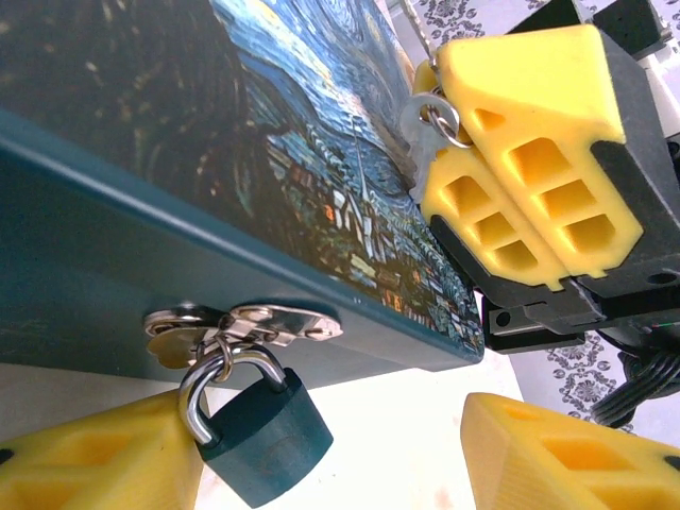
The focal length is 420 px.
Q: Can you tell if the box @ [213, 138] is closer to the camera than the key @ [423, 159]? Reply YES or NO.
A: YES
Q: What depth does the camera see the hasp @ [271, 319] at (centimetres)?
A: The camera is 6.5cm from the hasp @ [271, 319].
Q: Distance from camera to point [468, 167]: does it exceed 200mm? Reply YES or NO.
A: NO
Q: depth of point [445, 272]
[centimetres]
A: It's about 11.4cm away.
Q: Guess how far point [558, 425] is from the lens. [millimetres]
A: 74mm, roughly.
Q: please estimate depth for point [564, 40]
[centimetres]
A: Roughly 9.0cm from the viewpoint.
